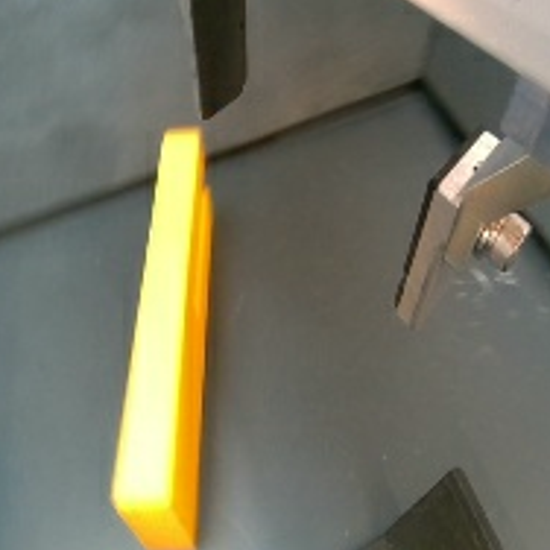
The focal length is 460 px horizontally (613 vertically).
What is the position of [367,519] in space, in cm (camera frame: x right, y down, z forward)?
(4.1, 8.2, 20.4)

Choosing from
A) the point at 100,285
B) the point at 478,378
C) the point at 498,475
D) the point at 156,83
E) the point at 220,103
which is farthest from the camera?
the point at 156,83

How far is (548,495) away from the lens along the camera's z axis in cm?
20.5

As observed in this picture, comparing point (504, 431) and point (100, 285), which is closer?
point (504, 431)

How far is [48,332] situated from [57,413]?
0.133ft

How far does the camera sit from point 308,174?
0.31 m

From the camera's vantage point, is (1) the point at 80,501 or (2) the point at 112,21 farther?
(2) the point at 112,21

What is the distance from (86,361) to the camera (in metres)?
0.25

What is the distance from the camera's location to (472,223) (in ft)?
0.33

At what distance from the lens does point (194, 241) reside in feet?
0.75

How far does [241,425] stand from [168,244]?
0.08 meters

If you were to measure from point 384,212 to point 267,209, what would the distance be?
7.4cm

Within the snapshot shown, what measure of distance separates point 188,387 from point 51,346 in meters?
0.10

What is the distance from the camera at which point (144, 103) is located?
0.966ft

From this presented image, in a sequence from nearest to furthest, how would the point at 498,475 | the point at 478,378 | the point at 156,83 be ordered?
the point at 498,475 < the point at 478,378 < the point at 156,83

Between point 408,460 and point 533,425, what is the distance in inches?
2.54

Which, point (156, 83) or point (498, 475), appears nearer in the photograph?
point (498, 475)

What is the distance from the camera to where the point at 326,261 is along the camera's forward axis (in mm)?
273

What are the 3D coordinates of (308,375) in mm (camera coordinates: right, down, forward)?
(18, 39, 238)

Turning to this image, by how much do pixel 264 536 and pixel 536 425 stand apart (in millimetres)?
137

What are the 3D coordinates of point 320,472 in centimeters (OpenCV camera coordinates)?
(2.1, 6.9, 21.4)

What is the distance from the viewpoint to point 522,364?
23.6 cm

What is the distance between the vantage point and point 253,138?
0.32 meters
